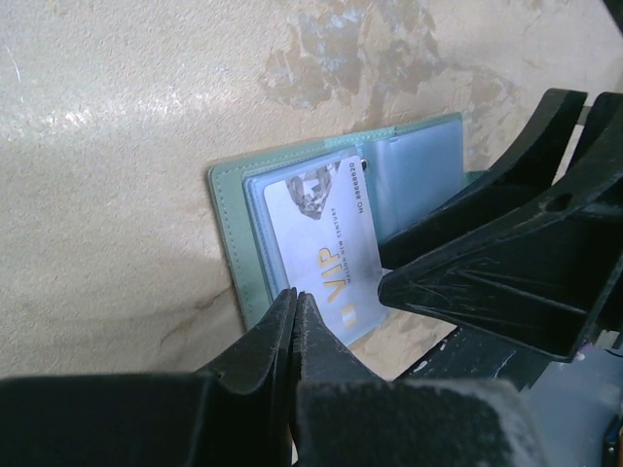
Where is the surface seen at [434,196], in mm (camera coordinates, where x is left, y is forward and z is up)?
(-66, 214, 23)

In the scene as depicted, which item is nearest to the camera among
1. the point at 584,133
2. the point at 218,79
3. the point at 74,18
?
the point at 74,18

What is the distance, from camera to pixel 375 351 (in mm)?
225

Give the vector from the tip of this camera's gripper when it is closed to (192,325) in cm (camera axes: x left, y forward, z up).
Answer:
(4.2, 0.2, -1.1)

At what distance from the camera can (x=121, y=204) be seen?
0.421ft

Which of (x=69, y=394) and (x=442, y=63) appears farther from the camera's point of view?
(x=442, y=63)

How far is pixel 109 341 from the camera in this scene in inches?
5.17

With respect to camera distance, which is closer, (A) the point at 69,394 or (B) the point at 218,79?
(A) the point at 69,394

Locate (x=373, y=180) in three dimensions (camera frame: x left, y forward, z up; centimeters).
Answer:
(-2.8, 19.2, 2.8)

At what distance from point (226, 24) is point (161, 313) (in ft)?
0.37

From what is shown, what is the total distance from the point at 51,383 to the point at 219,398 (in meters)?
0.01

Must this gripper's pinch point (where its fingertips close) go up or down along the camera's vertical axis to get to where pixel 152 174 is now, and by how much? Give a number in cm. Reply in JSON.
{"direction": "up", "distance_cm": 4.6}

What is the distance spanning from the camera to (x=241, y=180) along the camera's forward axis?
0.494 ft

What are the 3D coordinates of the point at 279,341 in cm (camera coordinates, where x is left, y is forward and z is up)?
(0.9, 9.3, -2.6)

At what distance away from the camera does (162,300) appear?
0.463ft

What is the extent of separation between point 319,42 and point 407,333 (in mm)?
176

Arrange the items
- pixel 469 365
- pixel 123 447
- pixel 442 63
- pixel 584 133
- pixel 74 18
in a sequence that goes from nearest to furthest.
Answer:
pixel 123 447 < pixel 74 18 < pixel 584 133 < pixel 442 63 < pixel 469 365

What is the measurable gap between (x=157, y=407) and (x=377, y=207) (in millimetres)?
173

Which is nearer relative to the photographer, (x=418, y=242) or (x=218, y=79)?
(x=218, y=79)

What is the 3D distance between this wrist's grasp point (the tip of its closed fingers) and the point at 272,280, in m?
0.02

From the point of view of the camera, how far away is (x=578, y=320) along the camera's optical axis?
0.476 feet

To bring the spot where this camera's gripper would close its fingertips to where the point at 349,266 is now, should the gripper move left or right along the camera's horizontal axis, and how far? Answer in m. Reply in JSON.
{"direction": "right", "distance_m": 0.024}

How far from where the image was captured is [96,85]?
119 millimetres

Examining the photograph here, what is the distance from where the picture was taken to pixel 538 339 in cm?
15.7

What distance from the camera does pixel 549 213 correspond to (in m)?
0.14

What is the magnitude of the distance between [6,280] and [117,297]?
0.03 metres
